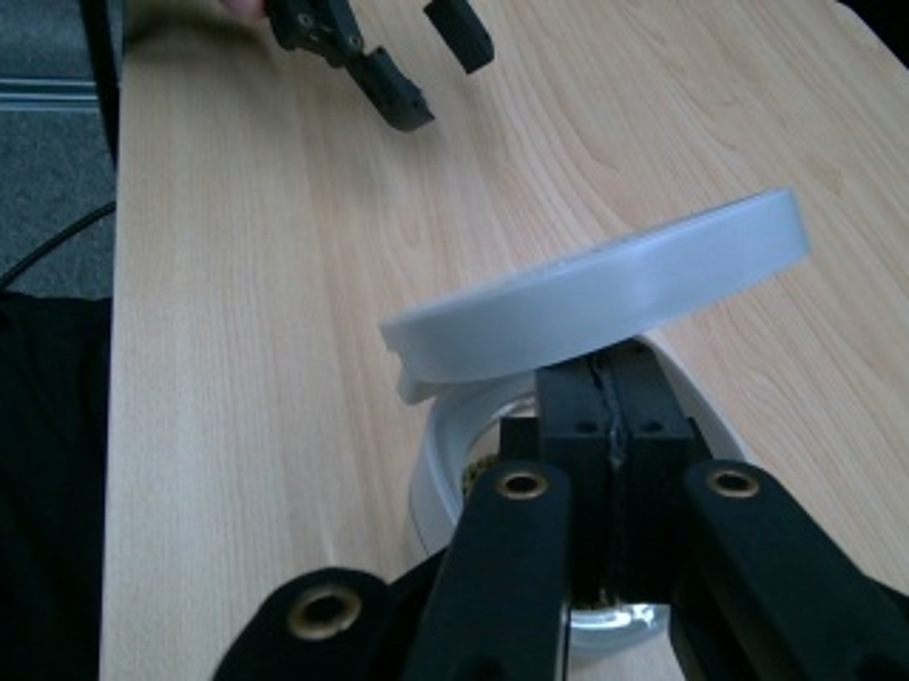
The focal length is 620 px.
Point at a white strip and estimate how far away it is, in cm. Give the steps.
Pixel: (575, 305)
Opposite edges: (582, 254), (612, 343)
Apparent size = sqrt((612 - 582)**2 + (343 - 254)**2) = 94 px
True size ~ 1.3 cm
Depth = focal length * true size / apparent size = 620 * 1.3 / 94 = 8.6 cm
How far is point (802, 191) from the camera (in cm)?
40.9
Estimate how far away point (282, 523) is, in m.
0.220
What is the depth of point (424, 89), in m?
0.370
